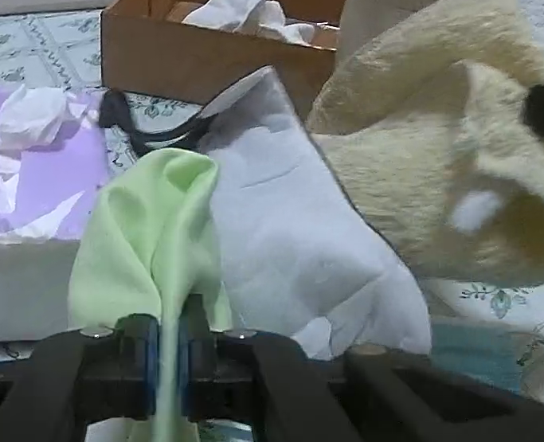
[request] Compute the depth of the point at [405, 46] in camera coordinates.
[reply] 23.2 centimetres or so.
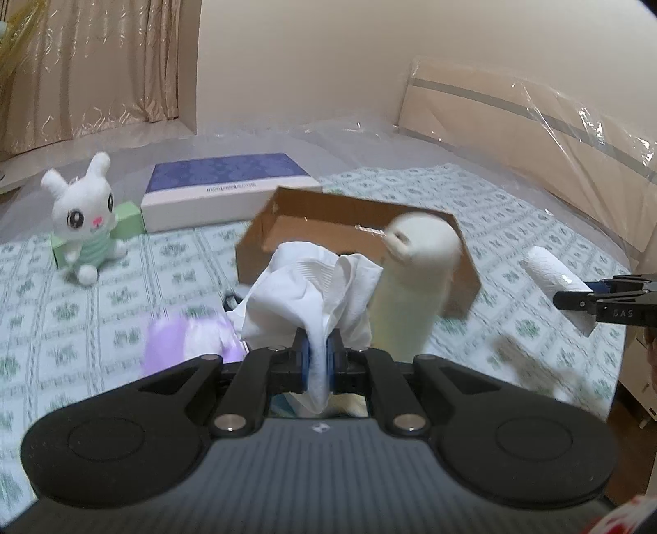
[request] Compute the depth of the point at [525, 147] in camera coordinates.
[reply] 111.4 centimetres or so.
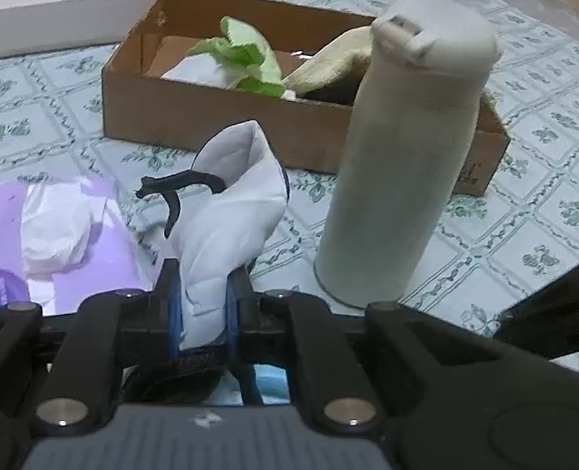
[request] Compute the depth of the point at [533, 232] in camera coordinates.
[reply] 39.0 centimetres or so.
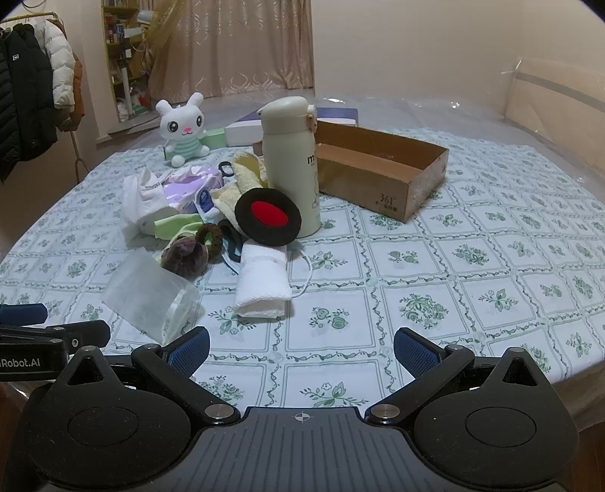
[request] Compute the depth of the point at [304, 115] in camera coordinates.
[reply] 29.2 centimetres or so.
